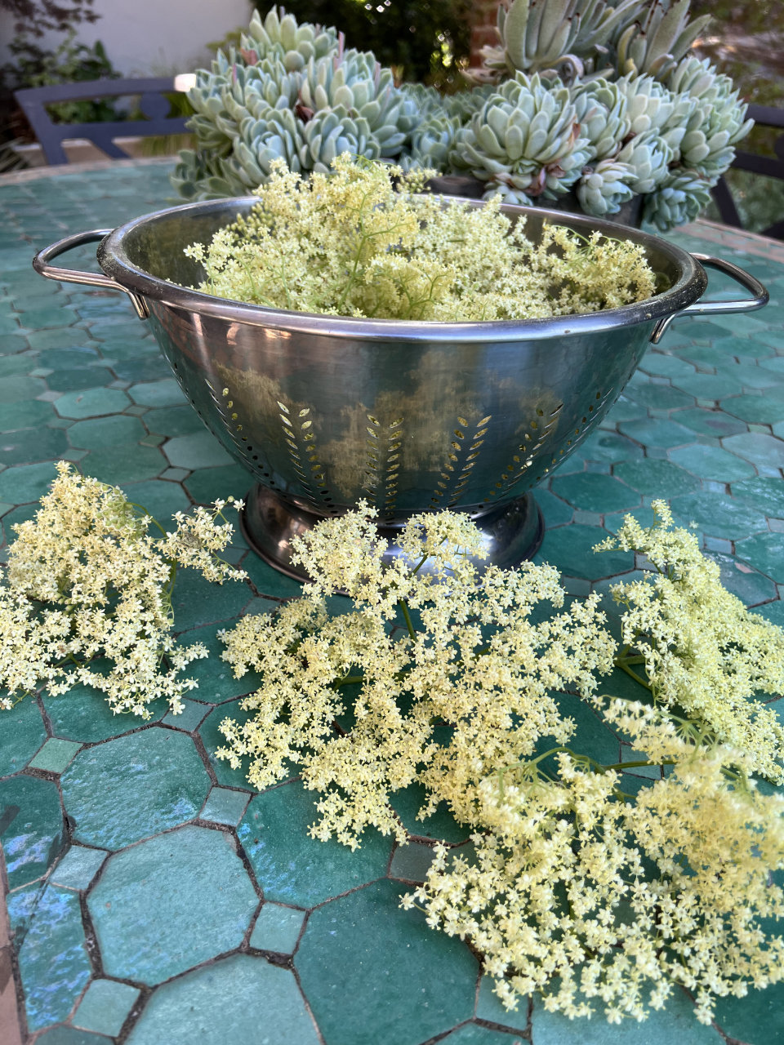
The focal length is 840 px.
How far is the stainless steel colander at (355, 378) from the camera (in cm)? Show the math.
Edge pixels: (32, 268), (766, 291)
Actual span ≈ 27.4 cm
Apparent span = √((766 - 32)² + (291 - 268)²) = 734 px
Depth = focal length · actual span / apparent span = 840 · 27.4 / 734 = 31.4 cm
